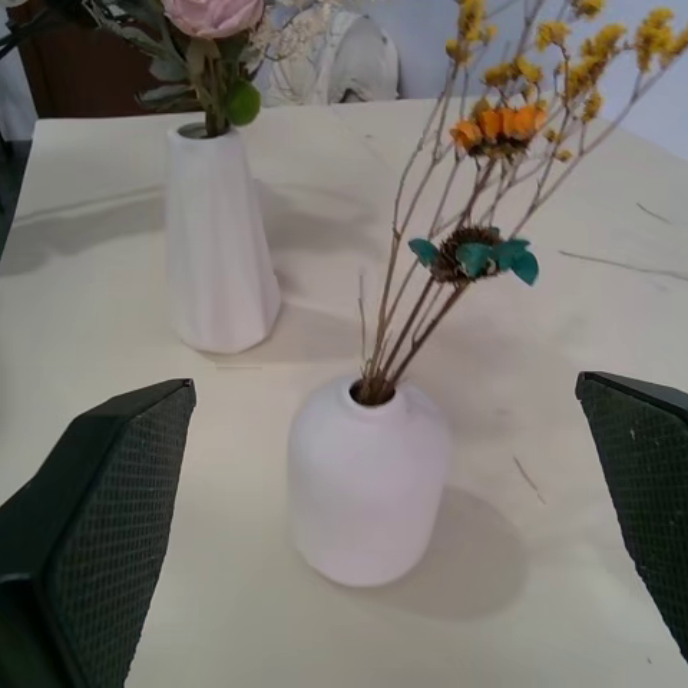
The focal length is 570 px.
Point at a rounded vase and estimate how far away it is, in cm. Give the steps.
Location: (369, 480)
Edges: (288, 480), (446, 480)
Apparent span = 446 - 288 = 158 px
True span ~ 6.8 cm
Distance = focal length * true span / apparent span = 570 * 6.8 / 158 = 24.5 cm
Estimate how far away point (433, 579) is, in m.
0.276
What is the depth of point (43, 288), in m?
0.444
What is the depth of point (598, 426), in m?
0.098
